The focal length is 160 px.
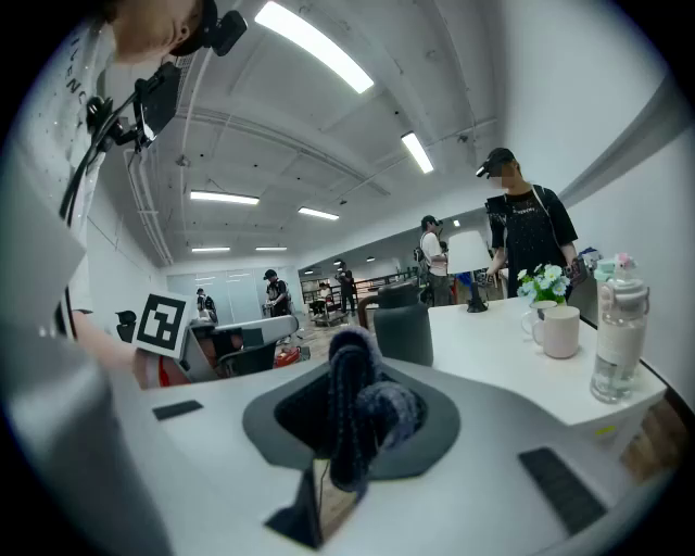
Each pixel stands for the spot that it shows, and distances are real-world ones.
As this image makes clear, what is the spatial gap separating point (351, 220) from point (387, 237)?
4.909 ft

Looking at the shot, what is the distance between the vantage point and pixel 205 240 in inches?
190.82

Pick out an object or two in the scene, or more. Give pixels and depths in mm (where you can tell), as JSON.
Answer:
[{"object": "kettle", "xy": [403, 326], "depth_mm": 345}, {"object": "cloth", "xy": [359, 407]}]

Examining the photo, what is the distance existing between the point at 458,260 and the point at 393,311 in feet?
1.679

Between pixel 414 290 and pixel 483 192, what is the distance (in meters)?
4.666

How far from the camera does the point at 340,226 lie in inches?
234.63

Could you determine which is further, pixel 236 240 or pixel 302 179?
pixel 236 240

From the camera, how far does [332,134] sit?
2.320m

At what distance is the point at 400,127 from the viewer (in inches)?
90.20

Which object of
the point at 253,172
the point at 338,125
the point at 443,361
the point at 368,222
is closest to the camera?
the point at 443,361

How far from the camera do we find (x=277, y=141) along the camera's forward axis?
2.130 metres

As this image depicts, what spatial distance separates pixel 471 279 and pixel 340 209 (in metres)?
5.407

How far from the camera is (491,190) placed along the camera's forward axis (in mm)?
3041

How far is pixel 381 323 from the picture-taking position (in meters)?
0.376

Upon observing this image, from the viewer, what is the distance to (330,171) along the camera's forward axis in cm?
349.0

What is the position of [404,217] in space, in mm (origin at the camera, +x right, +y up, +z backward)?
(1505, 1718, -4568)

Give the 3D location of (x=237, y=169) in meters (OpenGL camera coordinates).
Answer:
(-2.437, 2.228, -2.659)

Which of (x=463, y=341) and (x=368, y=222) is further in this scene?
(x=368, y=222)
